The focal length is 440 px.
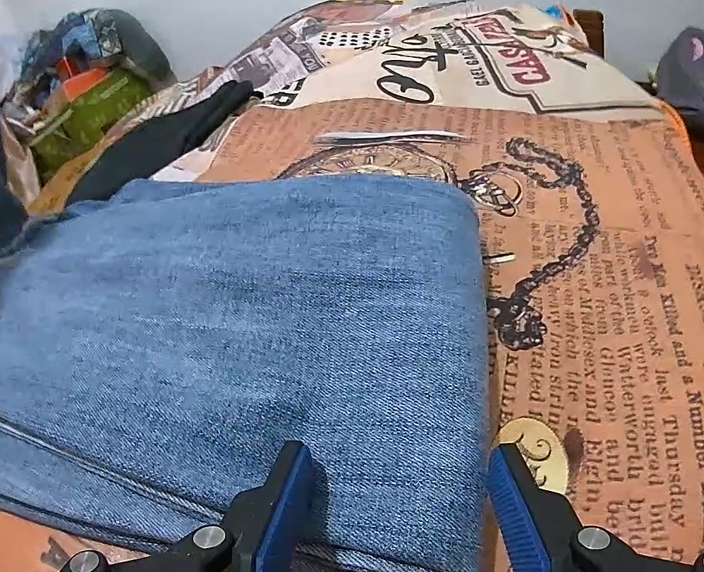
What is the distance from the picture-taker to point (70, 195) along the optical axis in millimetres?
503

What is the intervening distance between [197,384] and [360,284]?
2.75 inches

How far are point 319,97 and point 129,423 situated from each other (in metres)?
0.37

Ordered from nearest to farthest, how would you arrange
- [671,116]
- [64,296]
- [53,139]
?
[64,296]
[671,116]
[53,139]

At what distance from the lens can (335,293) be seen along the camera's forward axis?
16.3 cm

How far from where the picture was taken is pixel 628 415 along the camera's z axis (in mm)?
143

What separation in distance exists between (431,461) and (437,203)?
0.12 metres

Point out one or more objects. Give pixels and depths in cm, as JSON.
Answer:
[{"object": "jeans", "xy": [240, 341], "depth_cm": 15.0}, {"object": "black garment", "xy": [162, 143], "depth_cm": 44.8}, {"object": "bed", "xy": [656, 319], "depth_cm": 17.6}]

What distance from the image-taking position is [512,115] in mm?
347

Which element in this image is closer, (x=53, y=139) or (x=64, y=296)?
(x=64, y=296)

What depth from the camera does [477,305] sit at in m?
0.16

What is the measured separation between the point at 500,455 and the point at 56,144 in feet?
6.58

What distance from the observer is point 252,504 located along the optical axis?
0.277ft

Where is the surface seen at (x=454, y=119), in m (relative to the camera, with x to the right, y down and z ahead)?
(0.085, -0.147, 0.353)

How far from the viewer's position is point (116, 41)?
4.596ft

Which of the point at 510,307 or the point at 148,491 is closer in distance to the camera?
the point at 148,491

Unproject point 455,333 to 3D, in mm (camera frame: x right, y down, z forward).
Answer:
(35, 16, 145)

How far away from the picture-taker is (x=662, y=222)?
0.739 ft
